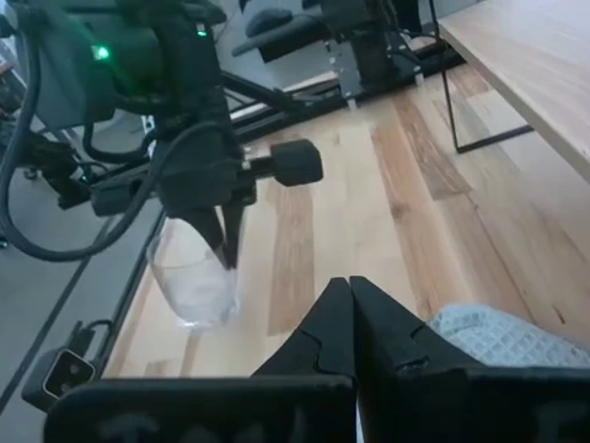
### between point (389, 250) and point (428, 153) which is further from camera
point (428, 153)

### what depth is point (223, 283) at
around 37.3 cm

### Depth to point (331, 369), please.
around 5.9 cm

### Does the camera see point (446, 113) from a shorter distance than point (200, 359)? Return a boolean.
false

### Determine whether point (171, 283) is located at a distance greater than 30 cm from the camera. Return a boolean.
true

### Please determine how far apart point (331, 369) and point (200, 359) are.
around 34.3 cm

